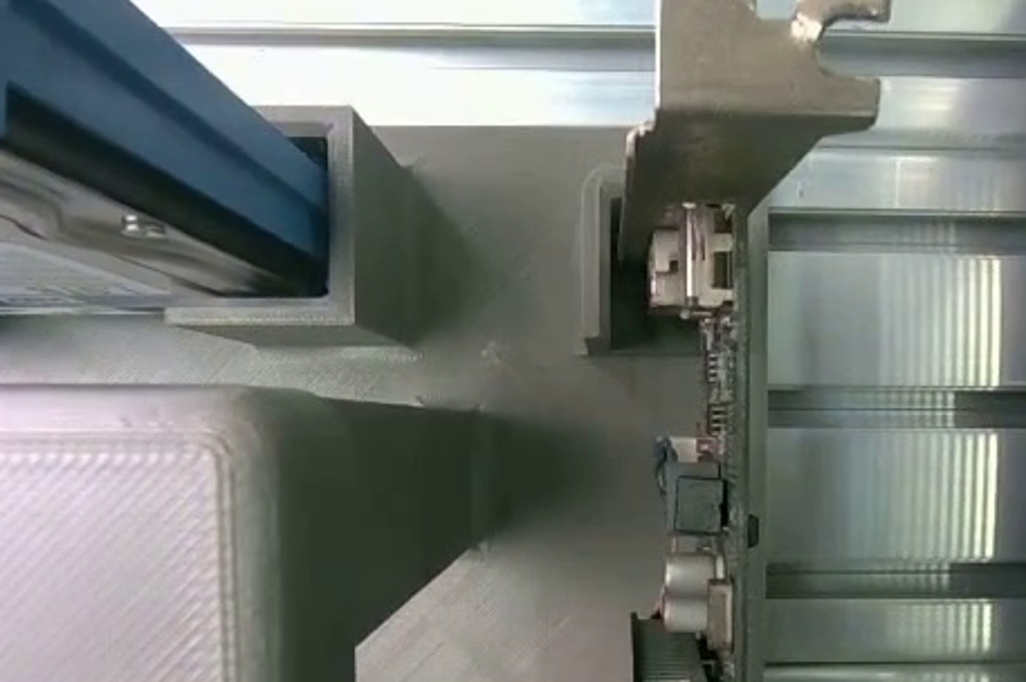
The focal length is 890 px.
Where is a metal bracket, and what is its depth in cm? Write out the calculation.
Location: (748, 99)
Edge pixels: (657, 106), (870, 123)
Size in pixels = sqrt((870 - 657)**2 + (123 - 106)**2) = 214 px
Actual size ~ 2.0 cm
Distance from the camera = focal length * actual size / size in pixels = 890 * 2.0 / 214 = 8.3 cm
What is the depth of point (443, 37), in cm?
19.5
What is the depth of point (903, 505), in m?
0.20
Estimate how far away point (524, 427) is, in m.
0.20
